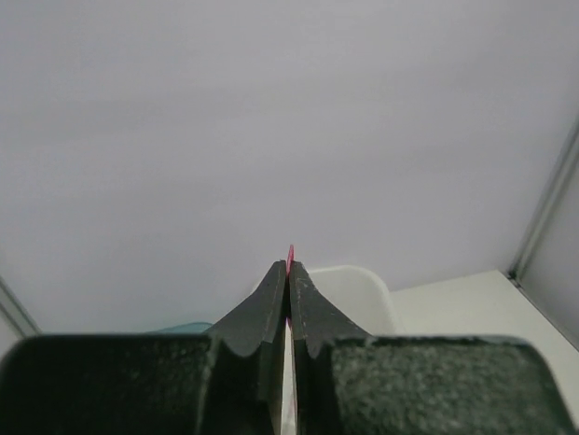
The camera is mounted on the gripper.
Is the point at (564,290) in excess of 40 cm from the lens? Yes
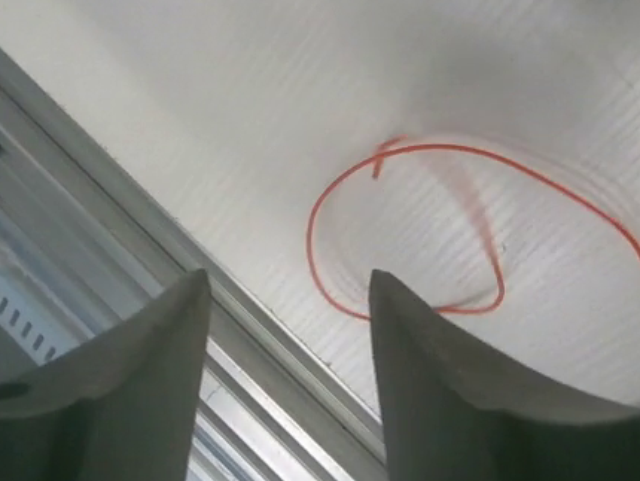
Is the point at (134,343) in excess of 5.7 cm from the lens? Yes
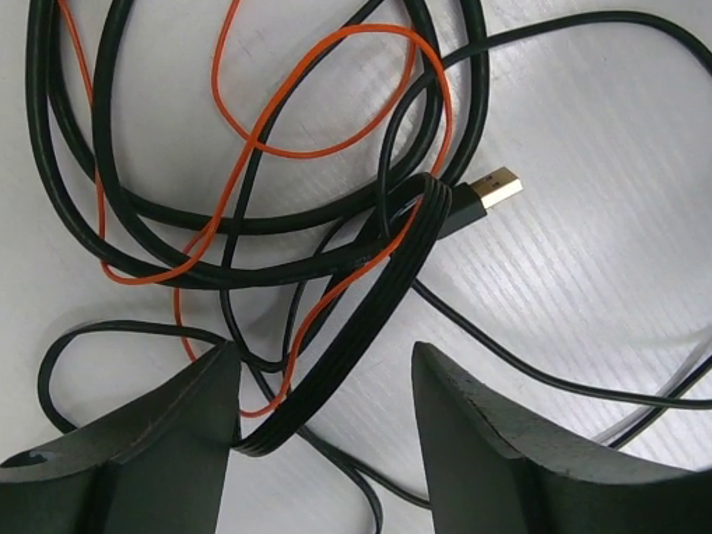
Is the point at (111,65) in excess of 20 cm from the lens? No
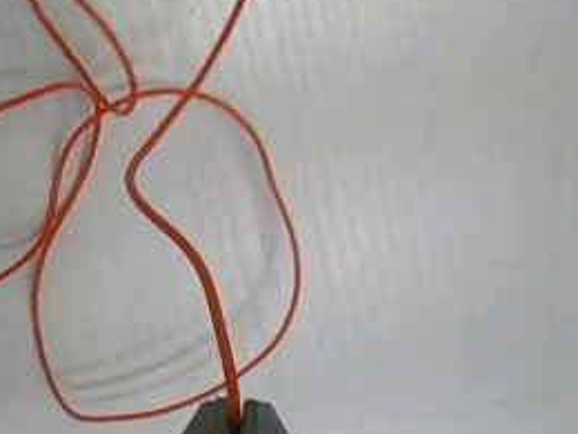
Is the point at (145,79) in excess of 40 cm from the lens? No
